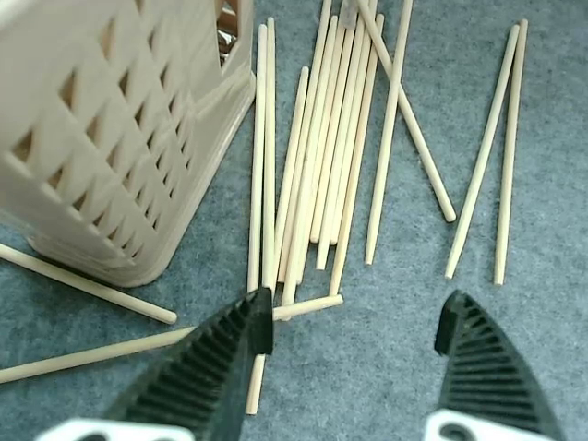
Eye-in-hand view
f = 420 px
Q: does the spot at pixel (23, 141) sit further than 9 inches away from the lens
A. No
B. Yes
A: A
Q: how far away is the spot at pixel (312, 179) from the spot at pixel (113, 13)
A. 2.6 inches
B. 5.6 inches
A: B
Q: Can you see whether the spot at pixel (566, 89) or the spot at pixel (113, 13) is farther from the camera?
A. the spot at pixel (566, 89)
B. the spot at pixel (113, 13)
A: A
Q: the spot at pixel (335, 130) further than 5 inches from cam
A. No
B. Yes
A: B
